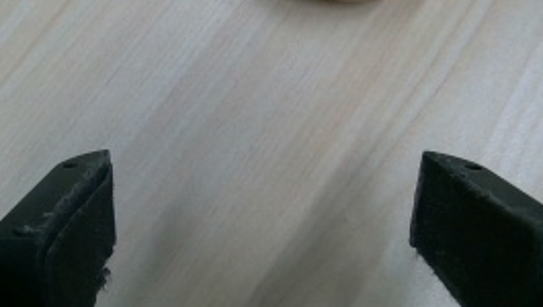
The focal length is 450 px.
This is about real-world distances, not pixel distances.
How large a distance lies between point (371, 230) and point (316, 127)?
0.109ft

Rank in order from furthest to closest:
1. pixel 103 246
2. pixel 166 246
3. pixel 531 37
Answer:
pixel 531 37 → pixel 166 246 → pixel 103 246

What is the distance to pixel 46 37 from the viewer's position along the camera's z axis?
0.438ft

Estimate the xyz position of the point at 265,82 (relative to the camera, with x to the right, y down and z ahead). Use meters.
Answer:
(-0.002, -0.022, 0.136)

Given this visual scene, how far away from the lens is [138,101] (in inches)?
5.17

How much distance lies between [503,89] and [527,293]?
0.088 metres

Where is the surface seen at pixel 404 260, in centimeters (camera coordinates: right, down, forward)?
(3.7, 3.0, 12.8)

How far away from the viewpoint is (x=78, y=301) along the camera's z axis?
2.87 inches

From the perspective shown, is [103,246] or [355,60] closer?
[103,246]

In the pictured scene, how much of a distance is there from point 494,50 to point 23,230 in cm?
14.1

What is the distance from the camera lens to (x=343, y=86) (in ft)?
0.452

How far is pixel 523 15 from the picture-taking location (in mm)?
148

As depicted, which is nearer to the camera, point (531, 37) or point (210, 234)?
point (210, 234)

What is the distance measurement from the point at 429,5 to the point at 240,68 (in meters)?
0.064

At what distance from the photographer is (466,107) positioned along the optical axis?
0.140 metres

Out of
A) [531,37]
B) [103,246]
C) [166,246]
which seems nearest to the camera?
[103,246]

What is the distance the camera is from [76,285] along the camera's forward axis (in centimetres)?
7.2

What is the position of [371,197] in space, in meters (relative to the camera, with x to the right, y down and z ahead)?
(0.028, 0.013, 0.131)

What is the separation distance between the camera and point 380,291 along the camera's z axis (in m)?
0.126

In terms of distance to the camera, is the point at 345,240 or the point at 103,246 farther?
the point at 345,240

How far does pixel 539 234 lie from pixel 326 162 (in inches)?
2.68

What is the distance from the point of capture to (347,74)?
13.9 cm
